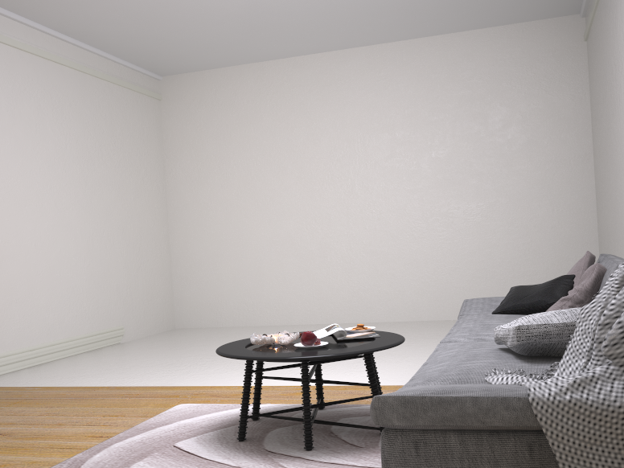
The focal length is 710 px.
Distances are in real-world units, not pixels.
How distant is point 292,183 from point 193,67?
1.89 metres

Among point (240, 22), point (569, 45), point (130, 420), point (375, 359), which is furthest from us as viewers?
point (569, 45)

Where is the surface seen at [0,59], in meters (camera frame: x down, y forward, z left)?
(-1.55, 6.33, 2.76)

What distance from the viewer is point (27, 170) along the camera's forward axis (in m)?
6.56

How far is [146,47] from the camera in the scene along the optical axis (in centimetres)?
779

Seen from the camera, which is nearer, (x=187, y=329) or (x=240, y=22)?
(x=240, y=22)

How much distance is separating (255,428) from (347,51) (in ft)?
18.9

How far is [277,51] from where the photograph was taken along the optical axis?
8.30 meters

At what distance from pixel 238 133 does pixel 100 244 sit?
226 cm

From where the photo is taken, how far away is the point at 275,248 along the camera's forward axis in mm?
8675

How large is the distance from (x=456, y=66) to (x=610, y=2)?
8.37 ft

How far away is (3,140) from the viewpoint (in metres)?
6.28

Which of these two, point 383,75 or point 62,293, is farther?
point 383,75

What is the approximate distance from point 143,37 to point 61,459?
17.1 ft

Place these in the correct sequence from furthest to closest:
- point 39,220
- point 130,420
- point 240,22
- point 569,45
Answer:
point 569,45 > point 240,22 > point 39,220 > point 130,420

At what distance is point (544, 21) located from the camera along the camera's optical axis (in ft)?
25.5

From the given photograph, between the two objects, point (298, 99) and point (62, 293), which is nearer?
point (62, 293)

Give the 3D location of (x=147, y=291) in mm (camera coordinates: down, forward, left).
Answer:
(686, 8459, 1963)

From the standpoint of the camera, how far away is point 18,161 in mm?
6444

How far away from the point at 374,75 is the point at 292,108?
106 cm

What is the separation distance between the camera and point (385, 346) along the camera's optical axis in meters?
3.25

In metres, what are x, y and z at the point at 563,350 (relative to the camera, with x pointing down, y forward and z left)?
(0.42, 2.60, -0.92)

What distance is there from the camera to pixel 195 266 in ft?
29.5
